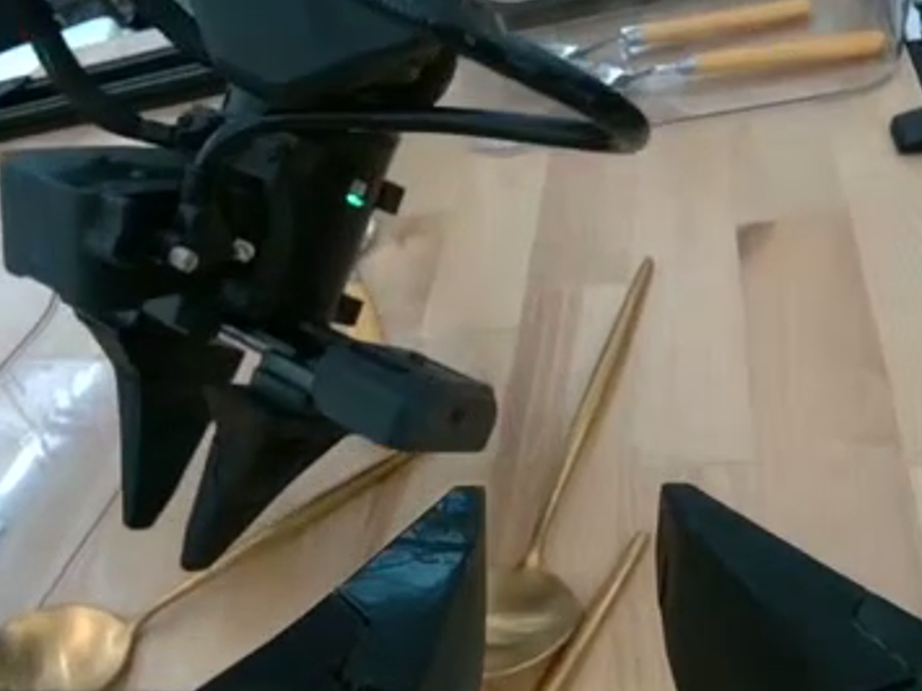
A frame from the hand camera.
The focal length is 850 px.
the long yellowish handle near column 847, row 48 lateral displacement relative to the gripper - 18.0 cm to the right
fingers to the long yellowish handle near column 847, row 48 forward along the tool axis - 37.6 cm
